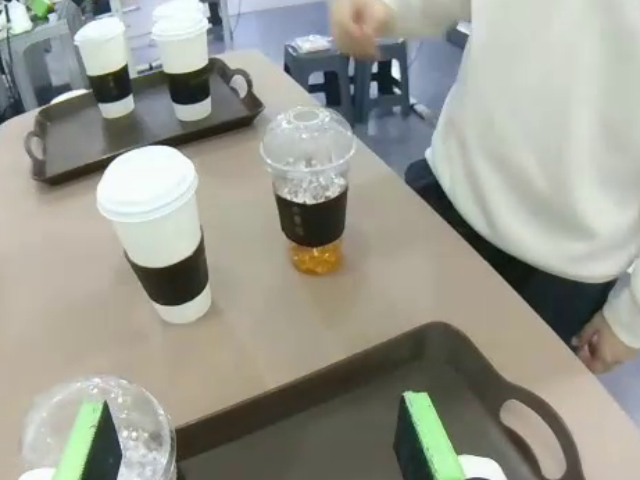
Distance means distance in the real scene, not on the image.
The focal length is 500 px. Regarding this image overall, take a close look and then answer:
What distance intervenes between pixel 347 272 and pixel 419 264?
0.270 ft

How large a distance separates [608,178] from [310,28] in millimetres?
3754

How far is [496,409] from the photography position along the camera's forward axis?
403mm

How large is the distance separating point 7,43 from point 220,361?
89.05 inches

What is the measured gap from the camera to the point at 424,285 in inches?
20.97

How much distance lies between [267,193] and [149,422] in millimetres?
437

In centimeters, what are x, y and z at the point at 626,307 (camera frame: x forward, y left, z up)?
(51.1, -36.1, -7.6)

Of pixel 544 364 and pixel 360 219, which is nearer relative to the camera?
pixel 544 364

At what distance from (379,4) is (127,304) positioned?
18.72 inches

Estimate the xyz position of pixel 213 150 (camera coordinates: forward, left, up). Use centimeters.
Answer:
(75.0, 16.3, 13.8)

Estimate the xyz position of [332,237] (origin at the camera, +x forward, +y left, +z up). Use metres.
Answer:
(0.512, -0.013, 0.002)

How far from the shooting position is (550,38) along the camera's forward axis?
449mm

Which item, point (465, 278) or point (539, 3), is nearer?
point (539, 3)

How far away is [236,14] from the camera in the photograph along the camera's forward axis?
13.751ft

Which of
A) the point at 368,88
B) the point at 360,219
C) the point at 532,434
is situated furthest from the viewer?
the point at 368,88

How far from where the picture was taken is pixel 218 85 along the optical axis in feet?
3.014

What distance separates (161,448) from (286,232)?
0.969ft

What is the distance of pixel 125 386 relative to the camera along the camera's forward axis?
0.268 metres

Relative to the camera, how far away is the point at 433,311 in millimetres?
504

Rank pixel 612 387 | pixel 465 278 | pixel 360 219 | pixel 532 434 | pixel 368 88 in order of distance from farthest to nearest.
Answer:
1. pixel 368 88
2. pixel 612 387
3. pixel 360 219
4. pixel 465 278
5. pixel 532 434

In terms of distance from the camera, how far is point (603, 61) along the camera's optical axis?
0.414m

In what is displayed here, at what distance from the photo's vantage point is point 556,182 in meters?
0.519

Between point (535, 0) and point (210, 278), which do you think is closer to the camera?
point (535, 0)
